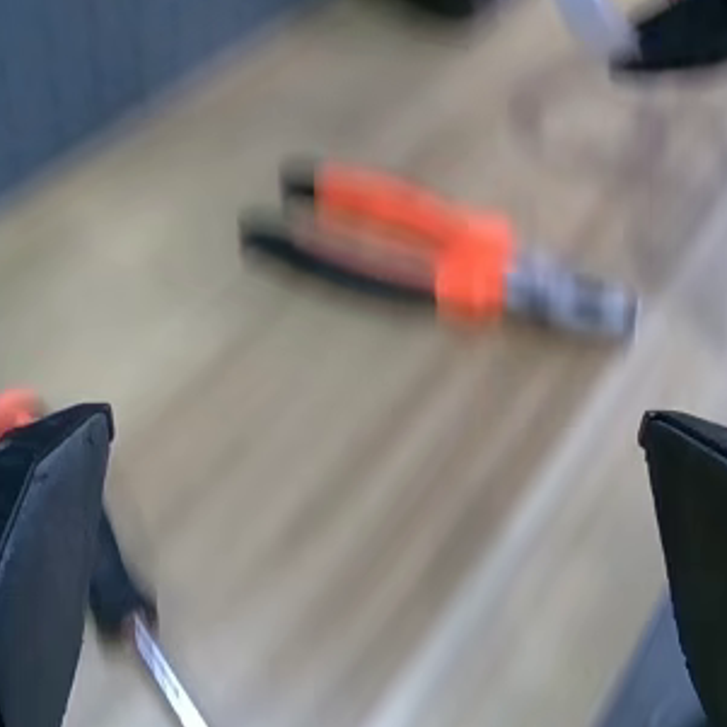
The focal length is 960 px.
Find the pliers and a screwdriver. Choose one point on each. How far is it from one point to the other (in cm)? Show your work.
Pliers: pixel (365, 230), depth ≈ 39.5 cm
Screwdriver: pixel (124, 607), depth ≈ 27.3 cm
Offset in the image plane ≈ 14.9 cm
Depth offset = 39.5 − 27.3 = 12.2 cm
Straight-line distance = √(offset in the image plane² + depth offset²) = √(14.9² + 12.2²) = 19.3 cm
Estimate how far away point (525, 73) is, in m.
0.485
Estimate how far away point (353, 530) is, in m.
0.307
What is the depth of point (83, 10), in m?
0.366
